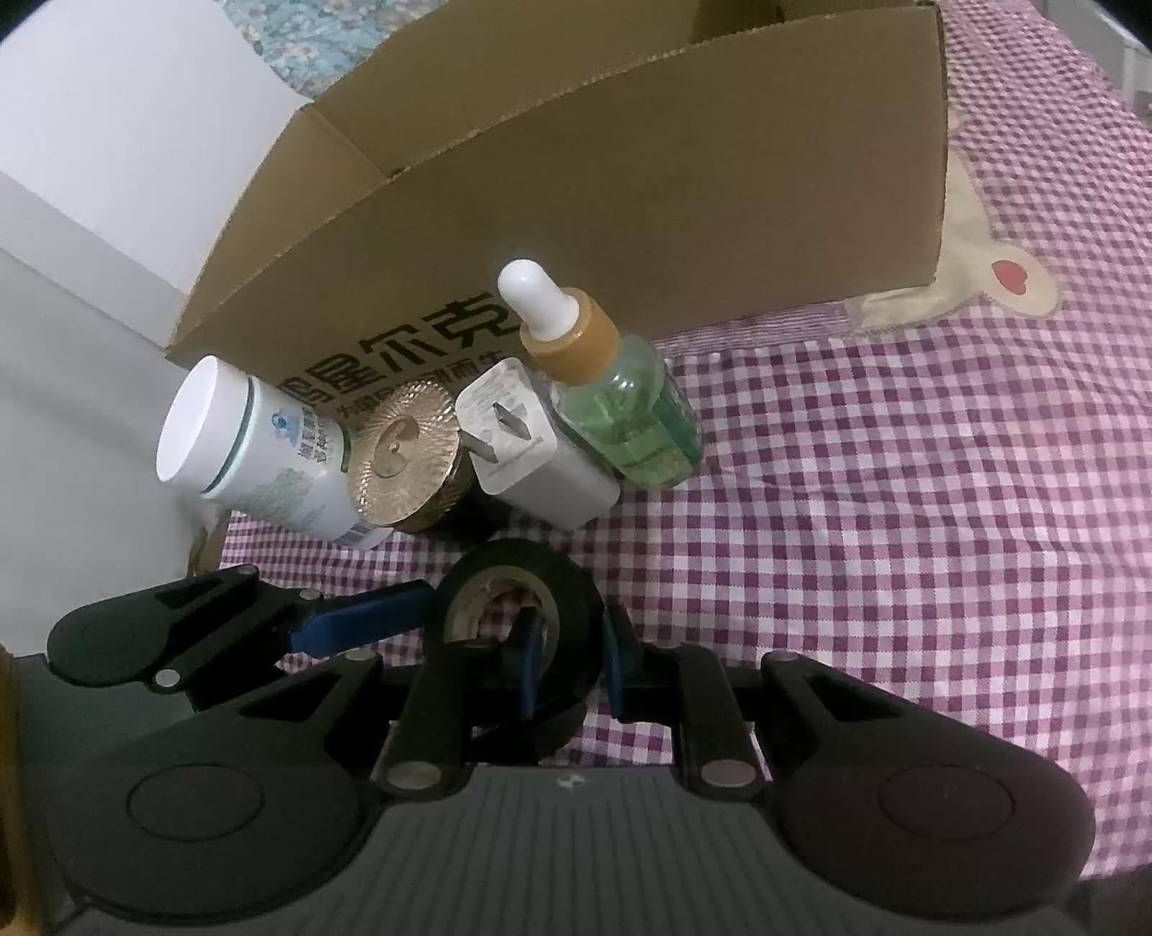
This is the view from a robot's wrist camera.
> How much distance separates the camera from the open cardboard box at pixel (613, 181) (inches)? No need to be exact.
5 inches
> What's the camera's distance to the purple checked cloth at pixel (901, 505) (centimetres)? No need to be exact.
14 centimetres
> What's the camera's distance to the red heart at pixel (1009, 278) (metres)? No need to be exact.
0.14 metres
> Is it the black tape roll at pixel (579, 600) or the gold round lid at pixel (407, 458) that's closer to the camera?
the black tape roll
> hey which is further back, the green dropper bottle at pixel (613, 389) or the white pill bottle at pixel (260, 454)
the white pill bottle
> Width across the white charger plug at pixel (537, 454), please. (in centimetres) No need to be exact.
3 centimetres
